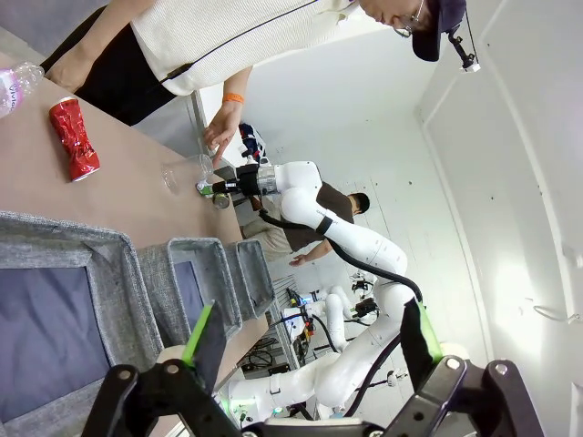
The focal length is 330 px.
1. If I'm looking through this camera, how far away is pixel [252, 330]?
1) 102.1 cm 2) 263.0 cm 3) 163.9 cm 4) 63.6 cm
1) 102.1 cm
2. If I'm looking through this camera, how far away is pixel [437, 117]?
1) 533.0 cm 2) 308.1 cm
2) 308.1 cm
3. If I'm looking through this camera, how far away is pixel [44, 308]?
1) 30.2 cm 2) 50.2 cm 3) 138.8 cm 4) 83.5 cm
1) 30.2 cm
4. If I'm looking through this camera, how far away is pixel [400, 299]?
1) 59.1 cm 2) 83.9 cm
2) 83.9 cm
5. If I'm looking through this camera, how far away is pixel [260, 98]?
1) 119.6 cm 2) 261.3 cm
2) 261.3 cm
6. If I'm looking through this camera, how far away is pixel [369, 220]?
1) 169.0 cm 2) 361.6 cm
2) 361.6 cm
